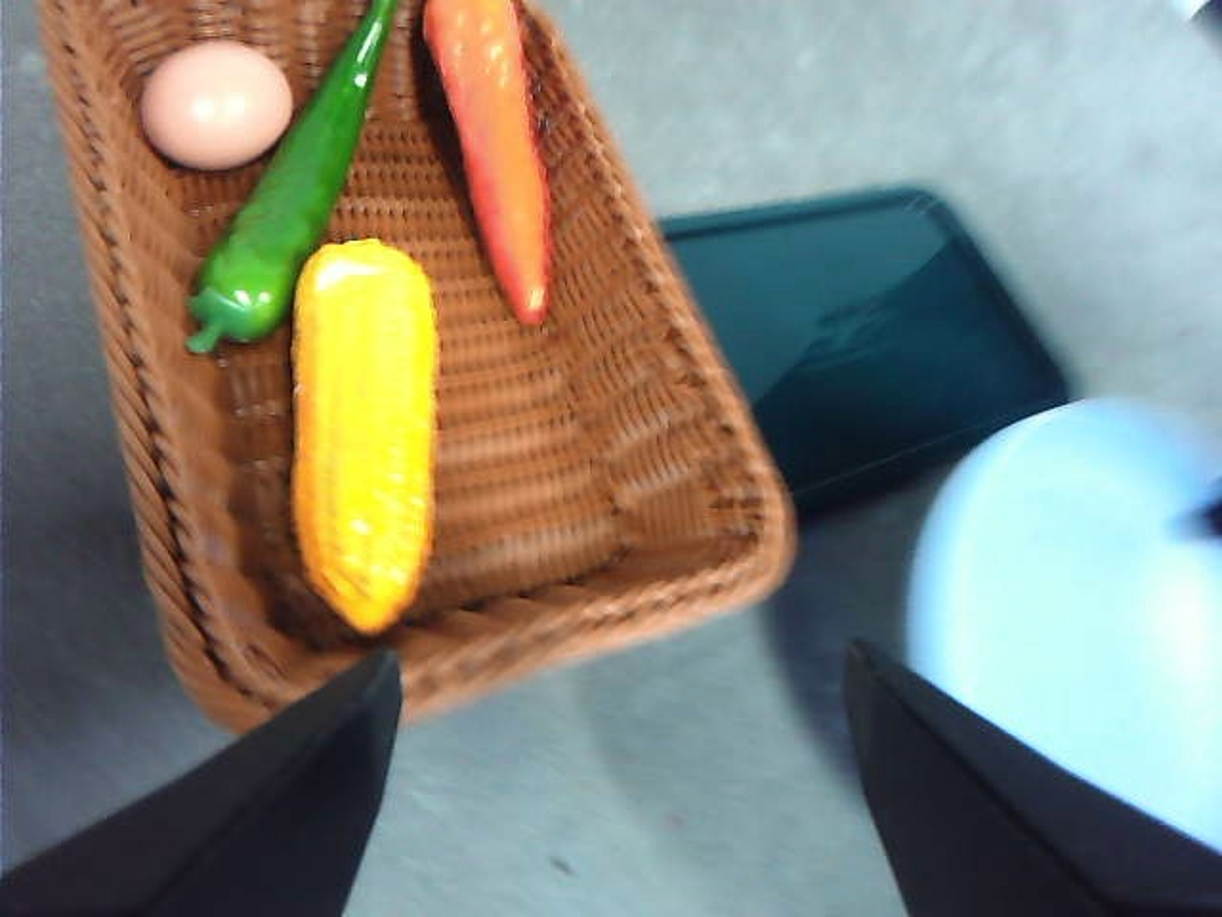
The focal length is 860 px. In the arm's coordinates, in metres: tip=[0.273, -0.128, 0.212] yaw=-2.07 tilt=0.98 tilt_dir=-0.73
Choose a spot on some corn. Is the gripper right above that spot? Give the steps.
Corn: at (365, 432)
Going straight down, the gripper lands at: (436, 873)
Gap right in the picture ≈ -0.045 m
Gap up in the picture ≈ 0.116 m
Picture right, in the arm's axes = (cos(yaw), sin(yaw)) = (cos(-2.07), sin(-2.07)) = (-0.479, -0.878)
Picture up, in the arm's axes = (-sin(yaw), cos(yaw)) = (0.878, -0.479)
Move = gap right · picture right + gap up · picture up = -0.045 · (-0.479, -0.878) + 0.116 · (0.878, -0.479) = (0.123, -0.016) m
Goal = tip + move = (0.273, -0.128) + (0.123, -0.016) = (0.396, -0.144) m
Length of the move = √(0.123² + (-0.016)²) = 0.124 m
Lined up (within 0.02 m)? 0.124 ≥ 0.02, so no
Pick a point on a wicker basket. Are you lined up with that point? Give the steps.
Wicker basket: at (678, 430)
Going straight down, the gripper lands at: (436, 873)
Gap right in the picture ≈ 0.067 m
Gap up in the picture ≈ 0.147 m
Picture right, in the arm's axes = (cos(yaw), sin(yaw)) = (cos(-2.07), sin(-2.07)) = (-0.479, -0.878)
Picture up, in the arm's axes = (-sin(yaw), cos(yaw)) = (0.878, -0.479)
Move = gap right · picture right + gap up · picture up = 0.067 · (-0.479, -0.878) + 0.147 · (0.878, -0.479) = (0.097, -0.129) m
Goal = tip + move = (0.273, -0.128) + (0.097, -0.129) = (0.370, -0.257) m
Length of the move = √(0.097² + (-0.129)²) = 0.161 m
Lined up (within 0.02 m)? 0.161 ≥ 0.02, so no
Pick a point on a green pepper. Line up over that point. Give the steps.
Green pepper: at (293, 188)
Going straight down, the gripper lands at: (436, 873)
Gap right in the picture ≈ -0.086 m
Gap up in the picture ≈ 0.223 m
Picture right, in the arm's axes = (cos(yaw), sin(yaw)) = (cos(-2.07), sin(-2.07)) = (-0.479, -0.878)
Picture up, in the arm's axes = (-sin(yaw), cos(yaw)) = (0.878, -0.479)
Move = gap right · picture right + gap up · picture up = -0.086 · (-0.479, -0.878) + 0.223 · (0.878, -0.479) = (0.237, -0.031) m
Goal = tip + move = (0.273, -0.128) + (0.237, -0.031) = (0.510, -0.159) m
Length of the move = √(0.237² + (-0.031)²) = 0.239 m
Lined up before the move (within 0.02 m)? 0.239 ≥ 0.02, so no
